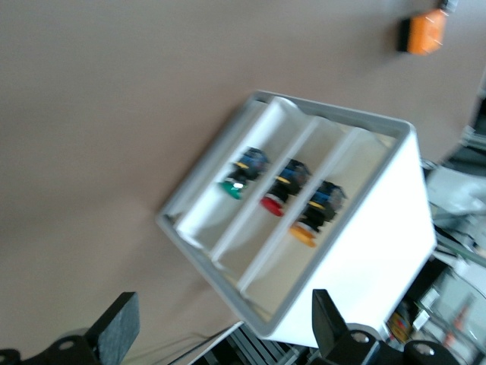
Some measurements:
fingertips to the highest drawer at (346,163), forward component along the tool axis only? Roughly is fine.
219 mm
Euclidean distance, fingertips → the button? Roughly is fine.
205 mm
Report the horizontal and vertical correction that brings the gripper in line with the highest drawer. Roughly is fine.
140 mm right, then 71 mm up
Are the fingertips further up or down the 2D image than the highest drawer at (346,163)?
down
